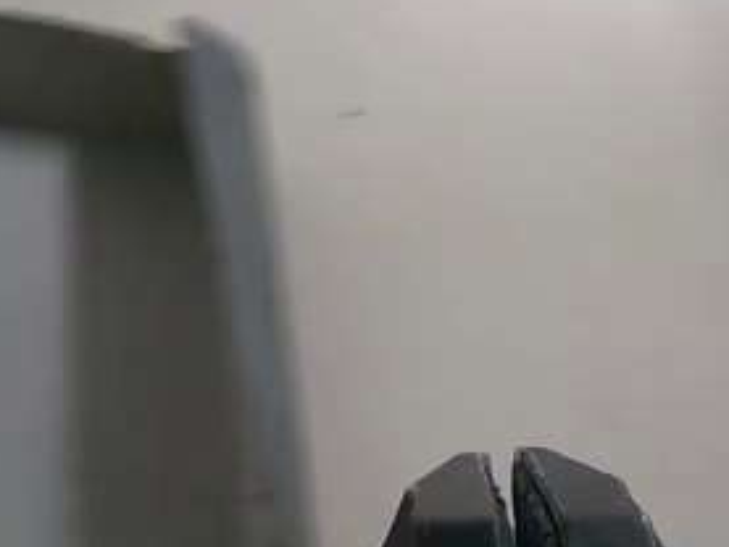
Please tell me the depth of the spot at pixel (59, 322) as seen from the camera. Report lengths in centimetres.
17.1
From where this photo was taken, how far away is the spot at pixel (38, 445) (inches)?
6.1
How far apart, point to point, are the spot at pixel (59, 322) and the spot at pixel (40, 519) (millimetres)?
36
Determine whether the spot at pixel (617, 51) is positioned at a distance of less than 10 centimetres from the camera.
no
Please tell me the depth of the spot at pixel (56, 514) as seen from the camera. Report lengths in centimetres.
14.8
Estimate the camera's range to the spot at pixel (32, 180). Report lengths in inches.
7.5
